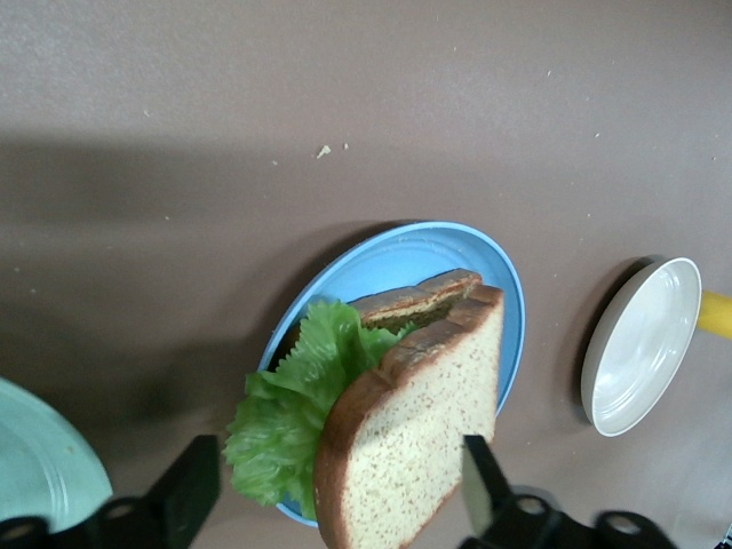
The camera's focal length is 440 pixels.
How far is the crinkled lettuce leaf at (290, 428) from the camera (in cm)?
22.1
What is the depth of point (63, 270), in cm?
17.4
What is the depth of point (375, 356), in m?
0.230
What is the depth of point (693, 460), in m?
0.802
